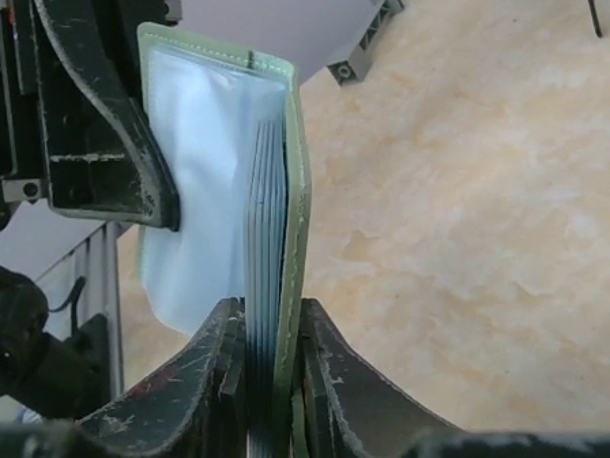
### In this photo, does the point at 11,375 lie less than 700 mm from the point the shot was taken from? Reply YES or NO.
YES

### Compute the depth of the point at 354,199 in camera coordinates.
approximately 506 mm

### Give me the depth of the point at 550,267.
approximately 347 mm

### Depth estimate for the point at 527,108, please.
approximately 454 mm

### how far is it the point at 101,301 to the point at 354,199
approximately 327 mm

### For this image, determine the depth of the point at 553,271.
approximately 345 mm

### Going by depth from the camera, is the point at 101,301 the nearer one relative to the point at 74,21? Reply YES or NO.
NO

